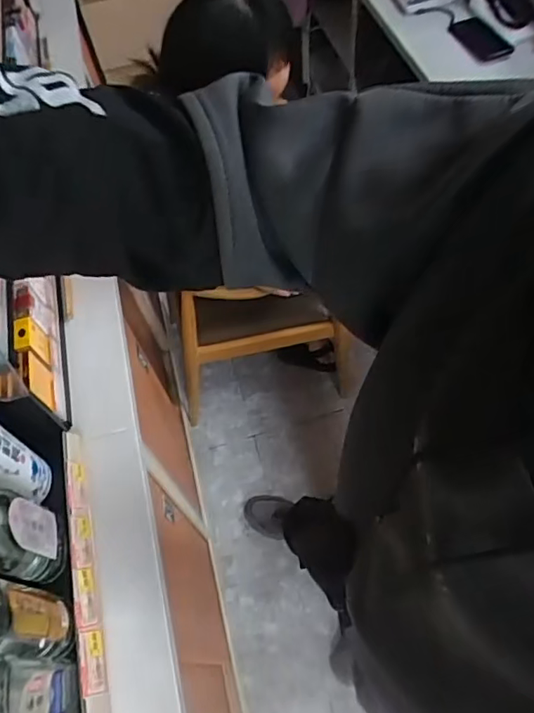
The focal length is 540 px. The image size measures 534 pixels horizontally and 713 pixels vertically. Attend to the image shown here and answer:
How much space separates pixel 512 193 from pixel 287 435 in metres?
1.451

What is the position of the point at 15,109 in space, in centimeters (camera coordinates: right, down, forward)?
(-11.4, -11.2, 24.6)

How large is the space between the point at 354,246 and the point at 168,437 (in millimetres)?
1336

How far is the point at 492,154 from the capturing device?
25.8 cm

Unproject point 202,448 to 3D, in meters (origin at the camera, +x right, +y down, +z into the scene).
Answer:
(-0.200, 0.282, 1.666)

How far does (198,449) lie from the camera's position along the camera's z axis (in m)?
1.659

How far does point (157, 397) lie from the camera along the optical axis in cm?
153.0

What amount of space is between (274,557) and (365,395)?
4.038 feet

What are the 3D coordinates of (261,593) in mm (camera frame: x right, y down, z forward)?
(-16, 638, 1458)

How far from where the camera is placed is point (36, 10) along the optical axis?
4.651ft

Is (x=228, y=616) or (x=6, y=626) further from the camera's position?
(x=228, y=616)

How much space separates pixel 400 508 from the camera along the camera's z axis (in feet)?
1.179

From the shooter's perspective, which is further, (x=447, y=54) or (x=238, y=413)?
(x=238, y=413)

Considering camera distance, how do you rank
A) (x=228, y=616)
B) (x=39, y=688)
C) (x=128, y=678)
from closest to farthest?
(x=39, y=688), (x=128, y=678), (x=228, y=616)

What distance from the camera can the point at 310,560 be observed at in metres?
1.003

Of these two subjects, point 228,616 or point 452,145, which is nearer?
point 452,145

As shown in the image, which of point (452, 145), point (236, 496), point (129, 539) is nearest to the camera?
point (452, 145)

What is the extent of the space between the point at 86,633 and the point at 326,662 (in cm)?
90.8

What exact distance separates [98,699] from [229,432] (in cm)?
108.9

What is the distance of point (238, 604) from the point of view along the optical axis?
1.440 m

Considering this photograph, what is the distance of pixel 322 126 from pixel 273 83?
2.159ft

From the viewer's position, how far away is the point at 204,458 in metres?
1.648

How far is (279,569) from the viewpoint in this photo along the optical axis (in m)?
1.494
